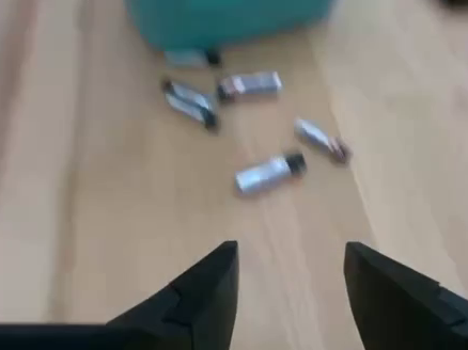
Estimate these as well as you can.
- the shiny metallic battery located at (308, 131) L/R of the fingertips: Right
- remaining stroke from fingertips to the shiny metallic battery located at (308, 131): 15.6 cm
- up-down alignment to the shiny metallic battery located at (308, 131), tool frame: Up by 0.9 cm
- camera range to the small battery located at (286, 165): 23.5 cm
